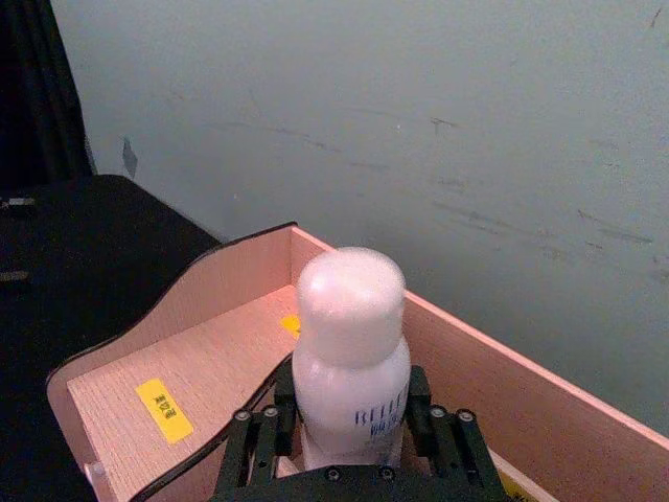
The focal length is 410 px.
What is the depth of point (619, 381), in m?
0.263
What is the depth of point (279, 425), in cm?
13.5
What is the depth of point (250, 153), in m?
0.470
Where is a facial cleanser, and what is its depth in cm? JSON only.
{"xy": [350, 355], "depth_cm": 11.8}
